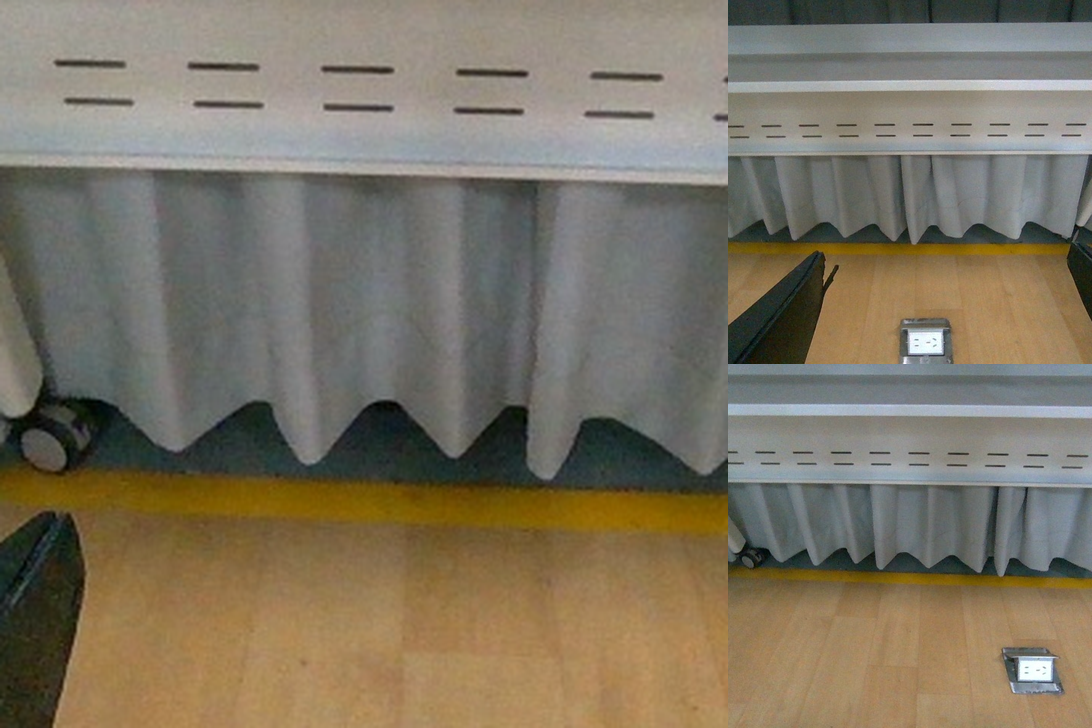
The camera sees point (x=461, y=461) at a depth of 94 centimeters.
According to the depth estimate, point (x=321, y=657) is 79 centimeters from the camera.
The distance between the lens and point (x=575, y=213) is 78 centimeters.
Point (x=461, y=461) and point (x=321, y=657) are 23 centimeters apart.
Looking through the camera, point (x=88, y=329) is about 89 centimeters away.
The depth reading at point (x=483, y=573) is 85 centimeters.
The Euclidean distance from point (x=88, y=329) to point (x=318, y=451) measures 22 centimeters.
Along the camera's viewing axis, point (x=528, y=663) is 79 centimeters out.
